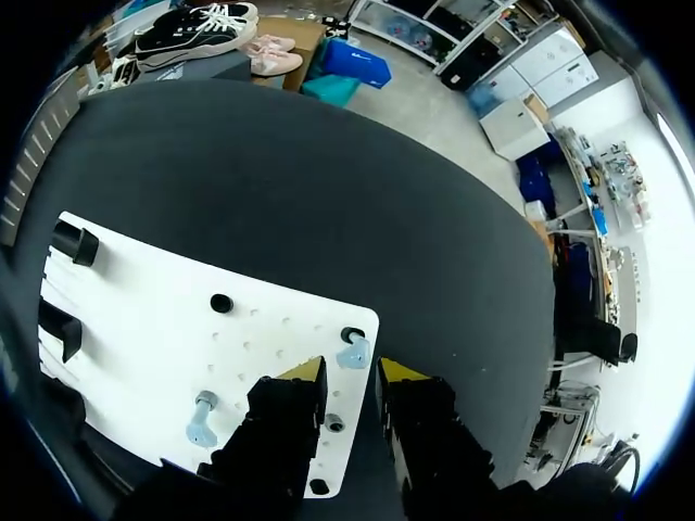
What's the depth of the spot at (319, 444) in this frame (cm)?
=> Approximately 12.1 centimetres.
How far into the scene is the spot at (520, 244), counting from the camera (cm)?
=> It's about 26.5 centimetres away.
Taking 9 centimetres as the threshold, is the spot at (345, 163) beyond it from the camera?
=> yes
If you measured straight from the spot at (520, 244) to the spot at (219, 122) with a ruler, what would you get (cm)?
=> That's roughly 38.7 centimetres.
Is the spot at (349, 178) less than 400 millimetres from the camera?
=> yes
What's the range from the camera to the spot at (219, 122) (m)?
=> 0.139 metres from the camera.
